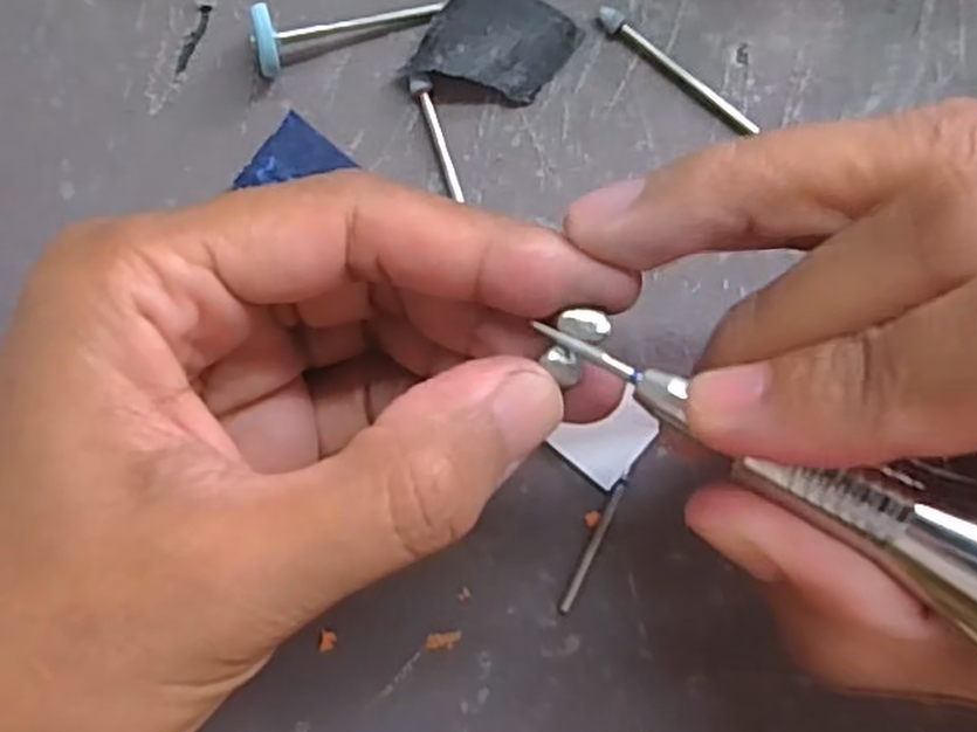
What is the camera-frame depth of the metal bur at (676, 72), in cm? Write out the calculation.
Edge pixels: (598, 10), (750, 136)
Actual size across the line of sight ≈ 4.2 cm
Size in pixels = √((750 − 598)² + (136 − 10)²) = 197 px
Focal length ≈ 860 px
Depth = focal length × actual size ÷ size in pixels = 860 × 4.2 ÷ 197 = 18.3 cm
